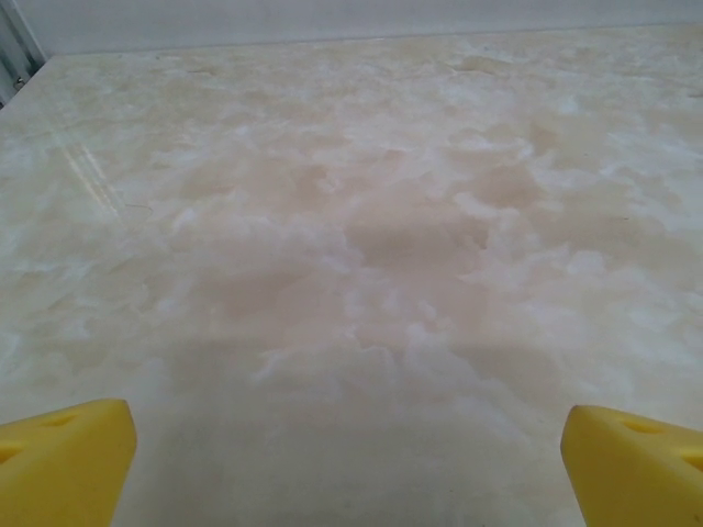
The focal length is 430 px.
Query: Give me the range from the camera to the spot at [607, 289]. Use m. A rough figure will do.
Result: Roughly 0.19 m.
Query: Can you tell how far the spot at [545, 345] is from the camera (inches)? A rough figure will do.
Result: 7 in, roughly.
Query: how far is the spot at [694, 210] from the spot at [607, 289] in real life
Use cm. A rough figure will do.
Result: roughly 8 cm
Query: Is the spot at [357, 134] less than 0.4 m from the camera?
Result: yes
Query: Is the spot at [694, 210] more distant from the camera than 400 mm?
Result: no
